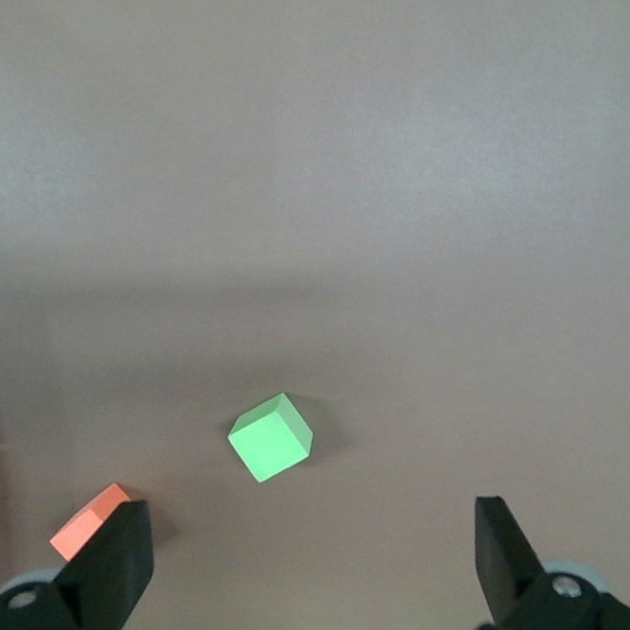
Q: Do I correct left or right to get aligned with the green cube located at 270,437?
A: Easy: left.
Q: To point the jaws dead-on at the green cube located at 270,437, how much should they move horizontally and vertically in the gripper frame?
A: Shift 0.067 m to the left and 0.118 m down.
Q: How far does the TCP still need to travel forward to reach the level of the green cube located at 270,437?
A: Roughly 0.379 m ahead of the tips.
